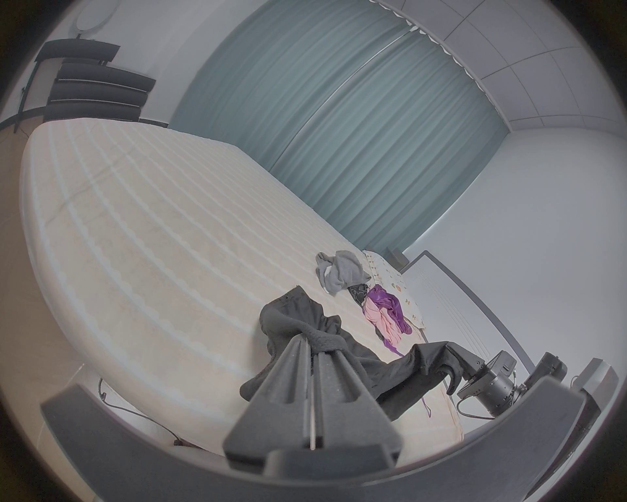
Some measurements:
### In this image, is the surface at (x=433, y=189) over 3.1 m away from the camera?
No

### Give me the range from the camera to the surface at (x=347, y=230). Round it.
The surface at (x=347, y=230) is at a depth of 1.8 m.

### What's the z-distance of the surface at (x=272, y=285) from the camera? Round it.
The estimated depth of the surface at (x=272, y=285) from the camera is 0.4 m.

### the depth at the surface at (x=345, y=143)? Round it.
In camera coordinates, the surface at (x=345, y=143) has a depth of 1.5 m.

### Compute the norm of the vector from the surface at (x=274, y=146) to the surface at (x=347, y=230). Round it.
A straight line from the surface at (x=274, y=146) to the surface at (x=347, y=230) would be 1.2 m long.

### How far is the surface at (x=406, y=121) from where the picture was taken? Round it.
The z-distance from the camera to the surface at (x=406, y=121) is 1.3 m.

